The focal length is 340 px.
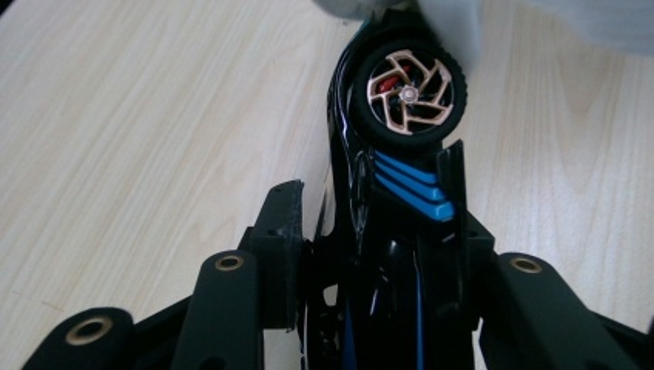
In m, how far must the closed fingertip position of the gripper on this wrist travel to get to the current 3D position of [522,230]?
0.091

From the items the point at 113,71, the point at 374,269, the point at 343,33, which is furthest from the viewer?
the point at 113,71

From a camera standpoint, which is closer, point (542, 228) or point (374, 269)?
point (374, 269)

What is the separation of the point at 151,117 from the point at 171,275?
0.390ft

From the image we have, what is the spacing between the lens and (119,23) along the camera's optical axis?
0.297 meters

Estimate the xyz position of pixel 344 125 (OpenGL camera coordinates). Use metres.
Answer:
(0.004, 0.015, -0.084)

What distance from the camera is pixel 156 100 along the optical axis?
246 millimetres

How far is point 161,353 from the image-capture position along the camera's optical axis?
6.2cm

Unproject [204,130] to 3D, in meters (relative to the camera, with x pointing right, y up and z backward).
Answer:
(-0.082, 0.037, -0.223)

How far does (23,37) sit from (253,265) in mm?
417

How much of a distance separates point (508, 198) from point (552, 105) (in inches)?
2.31

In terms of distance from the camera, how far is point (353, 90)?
82 millimetres

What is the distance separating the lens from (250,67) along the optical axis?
23.7 cm

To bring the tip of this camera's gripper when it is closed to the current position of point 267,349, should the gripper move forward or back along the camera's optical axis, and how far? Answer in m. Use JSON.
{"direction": "forward", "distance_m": 0.045}

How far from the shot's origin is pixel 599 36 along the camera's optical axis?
7.24 inches

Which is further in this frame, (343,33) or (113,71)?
(113,71)

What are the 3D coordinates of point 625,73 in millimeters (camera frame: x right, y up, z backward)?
(154, 58, -172)

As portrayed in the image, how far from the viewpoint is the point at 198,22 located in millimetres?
271

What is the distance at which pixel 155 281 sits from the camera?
0.614 feet

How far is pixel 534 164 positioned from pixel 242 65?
19.4 centimetres

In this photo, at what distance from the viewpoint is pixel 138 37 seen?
0.282 meters

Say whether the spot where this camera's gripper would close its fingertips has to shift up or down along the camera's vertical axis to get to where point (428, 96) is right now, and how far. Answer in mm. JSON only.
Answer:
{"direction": "up", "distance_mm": 30}

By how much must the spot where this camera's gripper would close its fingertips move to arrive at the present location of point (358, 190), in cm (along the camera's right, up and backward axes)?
(-0.2, 0.6, 3.4)

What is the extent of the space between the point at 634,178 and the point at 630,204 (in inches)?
0.53

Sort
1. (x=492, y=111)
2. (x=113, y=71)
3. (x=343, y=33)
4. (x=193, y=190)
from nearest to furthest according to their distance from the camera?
(x=492, y=111)
(x=193, y=190)
(x=343, y=33)
(x=113, y=71)

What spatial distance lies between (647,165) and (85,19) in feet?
1.424

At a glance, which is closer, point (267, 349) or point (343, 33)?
point (267, 349)
